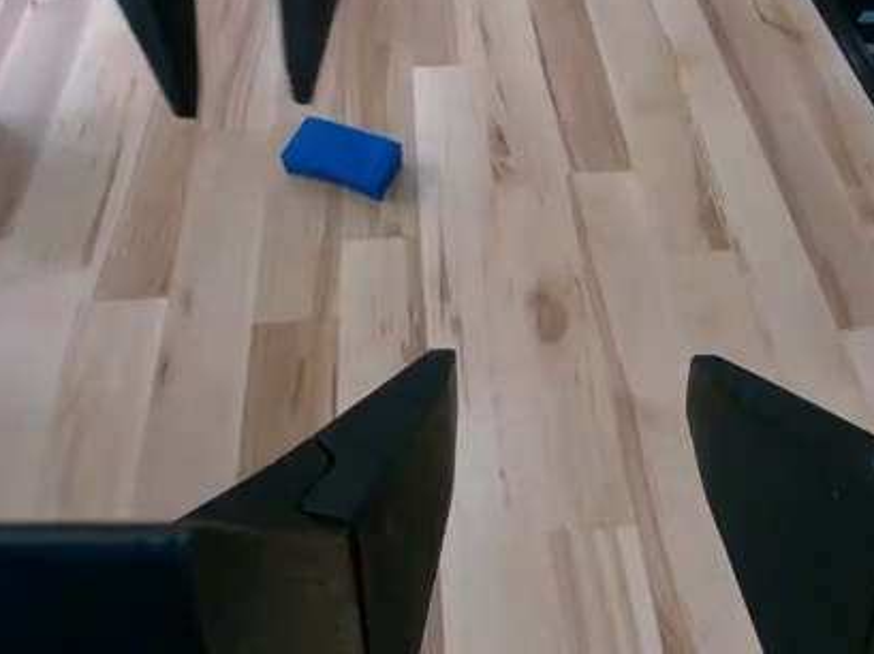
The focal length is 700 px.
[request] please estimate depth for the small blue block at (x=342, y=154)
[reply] 39.8 cm
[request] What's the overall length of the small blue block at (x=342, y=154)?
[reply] 6.5 cm
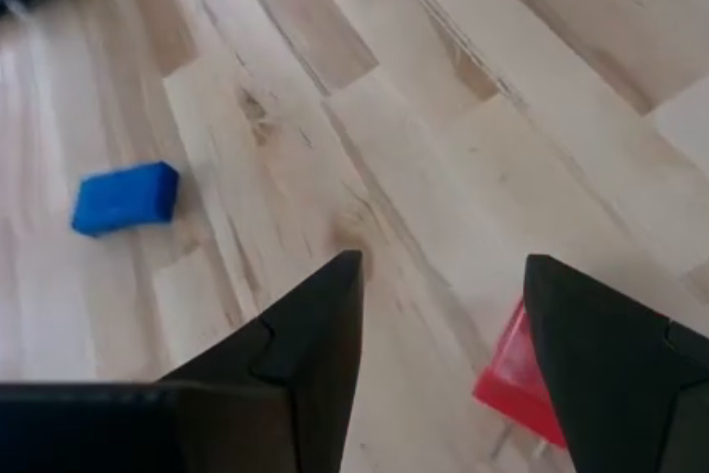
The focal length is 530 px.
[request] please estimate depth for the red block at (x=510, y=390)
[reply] 19.3 cm
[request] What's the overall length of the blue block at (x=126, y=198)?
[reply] 6.3 cm
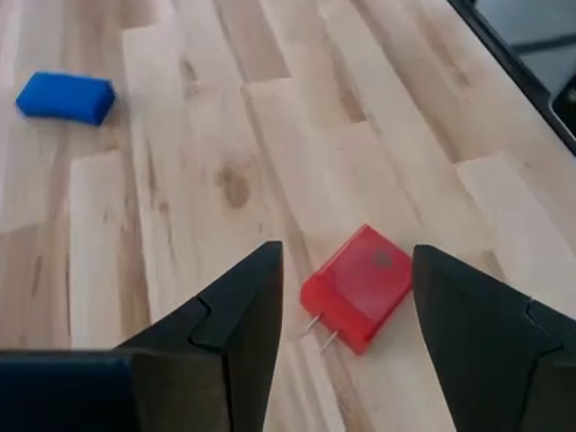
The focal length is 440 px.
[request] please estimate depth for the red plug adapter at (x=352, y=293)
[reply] 23.2 cm
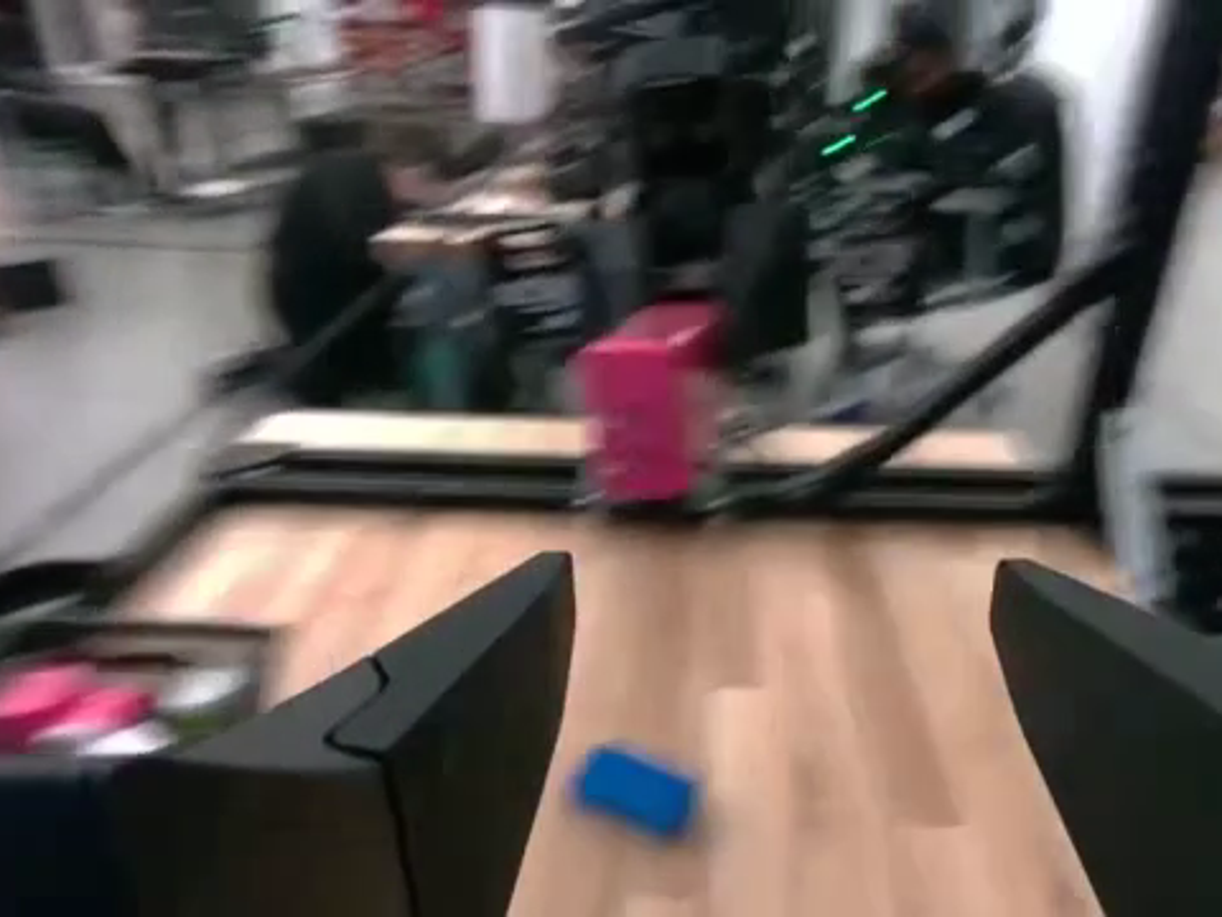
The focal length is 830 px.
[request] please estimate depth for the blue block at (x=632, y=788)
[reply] 42.4 cm
